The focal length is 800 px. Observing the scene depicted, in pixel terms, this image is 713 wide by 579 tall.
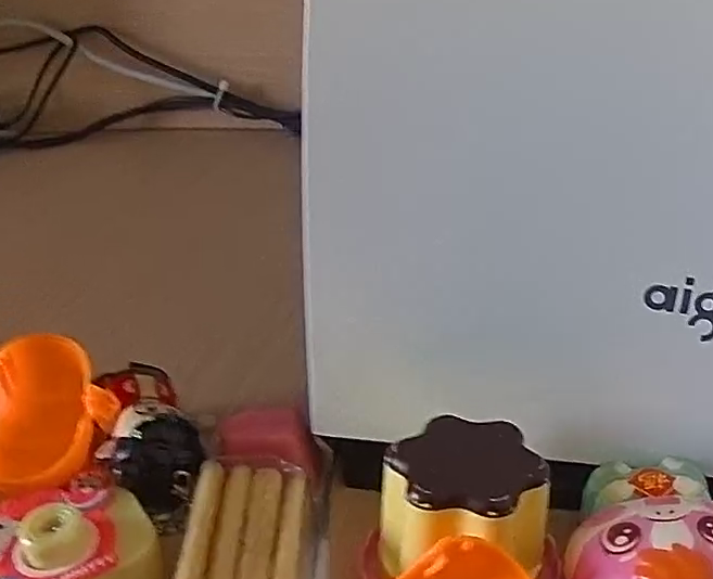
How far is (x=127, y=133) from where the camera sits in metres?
0.664

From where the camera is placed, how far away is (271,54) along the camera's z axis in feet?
2.063

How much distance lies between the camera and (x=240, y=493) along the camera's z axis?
259 millimetres

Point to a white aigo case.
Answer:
[700,105]

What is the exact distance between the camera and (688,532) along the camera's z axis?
232 millimetres

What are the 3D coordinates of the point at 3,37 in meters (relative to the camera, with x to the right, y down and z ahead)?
(-0.313, -0.235, 0.662)

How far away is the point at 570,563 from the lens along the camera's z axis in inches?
9.78

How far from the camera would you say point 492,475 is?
0.233 m

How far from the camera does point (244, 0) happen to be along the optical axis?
61.6 centimetres

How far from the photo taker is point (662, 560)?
223 millimetres
